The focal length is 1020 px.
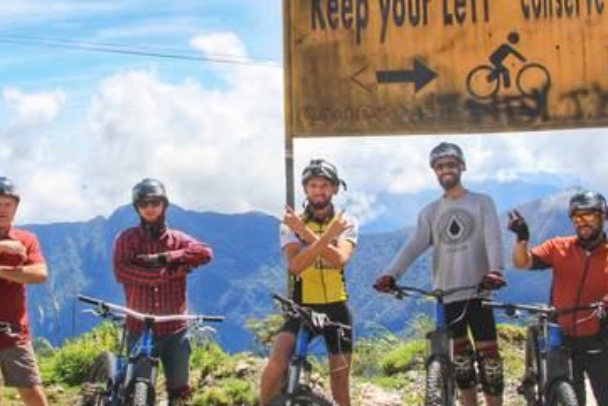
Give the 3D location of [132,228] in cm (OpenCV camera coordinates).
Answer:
(-123, 18, 725)

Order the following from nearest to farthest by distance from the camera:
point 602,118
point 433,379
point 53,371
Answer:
point 433,379 < point 602,118 < point 53,371

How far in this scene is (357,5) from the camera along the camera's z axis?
8.76 meters

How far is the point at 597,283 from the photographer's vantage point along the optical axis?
22.3ft

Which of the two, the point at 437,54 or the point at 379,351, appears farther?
the point at 379,351

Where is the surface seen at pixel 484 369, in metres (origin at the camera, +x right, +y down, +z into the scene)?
(1.28, 1.19, 7.42)

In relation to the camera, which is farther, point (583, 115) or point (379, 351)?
point (379, 351)

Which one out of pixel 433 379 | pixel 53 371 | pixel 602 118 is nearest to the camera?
pixel 433 379

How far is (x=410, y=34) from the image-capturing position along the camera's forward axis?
8731 mm

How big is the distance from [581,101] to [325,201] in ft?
9.28

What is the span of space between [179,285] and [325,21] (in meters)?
2.92

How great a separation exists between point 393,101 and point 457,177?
60.6 inches

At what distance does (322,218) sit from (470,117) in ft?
7.36

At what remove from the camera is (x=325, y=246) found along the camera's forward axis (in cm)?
670

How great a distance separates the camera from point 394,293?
7098 millimetres

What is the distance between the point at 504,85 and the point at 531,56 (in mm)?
327

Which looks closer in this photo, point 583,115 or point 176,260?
point 176,260

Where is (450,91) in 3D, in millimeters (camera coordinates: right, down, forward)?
(1241, -948, 8732)

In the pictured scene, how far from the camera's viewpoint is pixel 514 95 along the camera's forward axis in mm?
8712

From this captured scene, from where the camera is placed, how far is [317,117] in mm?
8715

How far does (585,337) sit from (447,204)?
1313 mm

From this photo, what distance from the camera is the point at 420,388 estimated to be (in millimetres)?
9508

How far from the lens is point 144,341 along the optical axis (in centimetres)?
676
